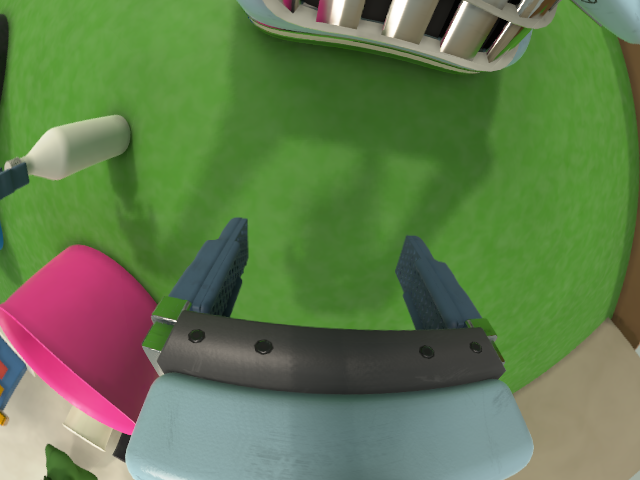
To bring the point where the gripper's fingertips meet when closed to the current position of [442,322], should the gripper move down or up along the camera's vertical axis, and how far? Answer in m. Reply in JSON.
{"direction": "down", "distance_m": 0.031}

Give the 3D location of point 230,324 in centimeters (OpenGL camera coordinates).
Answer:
(-2.4, -2.2, -6.2)

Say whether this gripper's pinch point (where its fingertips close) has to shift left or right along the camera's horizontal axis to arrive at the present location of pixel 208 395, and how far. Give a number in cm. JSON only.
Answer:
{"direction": "left", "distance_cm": 2.7}

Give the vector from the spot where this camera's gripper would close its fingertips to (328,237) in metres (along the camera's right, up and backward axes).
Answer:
(0.014, 0.009, -0.365)

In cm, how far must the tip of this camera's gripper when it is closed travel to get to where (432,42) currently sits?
26.6

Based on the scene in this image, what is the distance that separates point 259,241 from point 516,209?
0.610 metres

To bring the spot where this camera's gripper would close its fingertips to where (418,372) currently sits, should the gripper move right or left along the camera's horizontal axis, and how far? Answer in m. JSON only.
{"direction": "right", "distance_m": 0.021}

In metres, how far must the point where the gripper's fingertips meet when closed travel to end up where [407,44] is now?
0.247

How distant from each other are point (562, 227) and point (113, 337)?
1.231 meters

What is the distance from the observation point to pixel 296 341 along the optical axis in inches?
2.39

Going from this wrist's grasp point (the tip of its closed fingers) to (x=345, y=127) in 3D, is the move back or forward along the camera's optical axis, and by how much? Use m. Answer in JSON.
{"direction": "forward", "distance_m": 0.261}

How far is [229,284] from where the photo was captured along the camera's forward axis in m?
0.116

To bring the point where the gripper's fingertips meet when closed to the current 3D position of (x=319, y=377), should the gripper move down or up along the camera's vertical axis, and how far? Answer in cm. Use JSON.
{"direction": "down", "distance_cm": 2.7}

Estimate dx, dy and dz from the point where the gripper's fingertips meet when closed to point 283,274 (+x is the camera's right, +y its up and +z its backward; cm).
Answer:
(-8.6, -7.3, -40.9)

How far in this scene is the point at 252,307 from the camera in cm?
61.2

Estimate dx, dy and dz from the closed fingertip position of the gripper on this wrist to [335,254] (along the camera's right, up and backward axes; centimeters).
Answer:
(2.9, -2.7, -38.5)

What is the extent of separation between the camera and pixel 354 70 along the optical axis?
14.34 inches

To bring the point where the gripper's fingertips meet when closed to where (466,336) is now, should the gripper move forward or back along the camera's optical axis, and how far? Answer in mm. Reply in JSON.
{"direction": "back", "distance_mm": 88}

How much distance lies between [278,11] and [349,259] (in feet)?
1.534

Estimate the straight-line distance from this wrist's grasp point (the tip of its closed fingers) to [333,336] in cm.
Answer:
9.2
